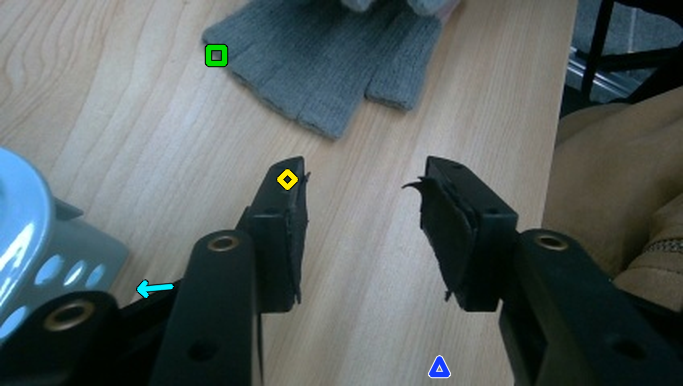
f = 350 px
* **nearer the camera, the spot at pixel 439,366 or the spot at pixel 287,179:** the spot at pixel 287,179
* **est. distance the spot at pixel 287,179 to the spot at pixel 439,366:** 120 mm
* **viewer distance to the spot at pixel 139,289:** 146 mm
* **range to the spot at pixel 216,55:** 189 mm
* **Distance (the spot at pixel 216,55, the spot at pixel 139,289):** 125 mm
